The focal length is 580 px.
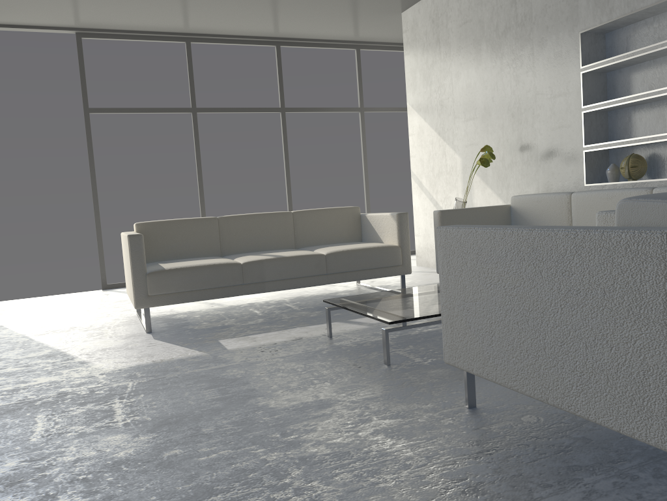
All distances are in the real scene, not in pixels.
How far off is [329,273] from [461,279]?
2.18 m

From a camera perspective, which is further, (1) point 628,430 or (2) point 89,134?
(2) point 89,134

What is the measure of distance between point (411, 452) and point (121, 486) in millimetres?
767

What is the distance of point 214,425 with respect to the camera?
1879 millimetres

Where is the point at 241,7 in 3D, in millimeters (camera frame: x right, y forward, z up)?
(-824, 5203, 2185)

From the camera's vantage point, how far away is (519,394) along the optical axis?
6.44 feet

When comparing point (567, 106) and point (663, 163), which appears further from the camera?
point (567, 106)

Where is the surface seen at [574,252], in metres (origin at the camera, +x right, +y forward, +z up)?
(0.54, 1.30, 0.00)

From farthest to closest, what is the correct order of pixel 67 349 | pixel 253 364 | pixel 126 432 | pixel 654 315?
pixel 67 349
pixel 253 364
pixel 126 432
pixel 654 315

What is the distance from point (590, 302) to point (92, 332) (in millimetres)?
3118

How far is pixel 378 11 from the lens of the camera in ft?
18.3

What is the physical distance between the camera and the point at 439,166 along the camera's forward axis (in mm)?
5333

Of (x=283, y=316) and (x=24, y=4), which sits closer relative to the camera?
(x=283, y=316)

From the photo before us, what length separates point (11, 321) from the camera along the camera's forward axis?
4.22 metres

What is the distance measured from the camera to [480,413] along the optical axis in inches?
71.4

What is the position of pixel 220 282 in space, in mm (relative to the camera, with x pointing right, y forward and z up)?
(-697, 3562, -195)

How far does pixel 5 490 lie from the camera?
4.98 ft

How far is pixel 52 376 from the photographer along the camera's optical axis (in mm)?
2624

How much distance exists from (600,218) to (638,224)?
2.76 feet

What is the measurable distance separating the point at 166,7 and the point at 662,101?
399 cm

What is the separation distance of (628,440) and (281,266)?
2.47 metres

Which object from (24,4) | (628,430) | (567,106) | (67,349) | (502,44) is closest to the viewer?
(628,430)

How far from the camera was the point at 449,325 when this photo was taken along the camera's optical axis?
1796mm
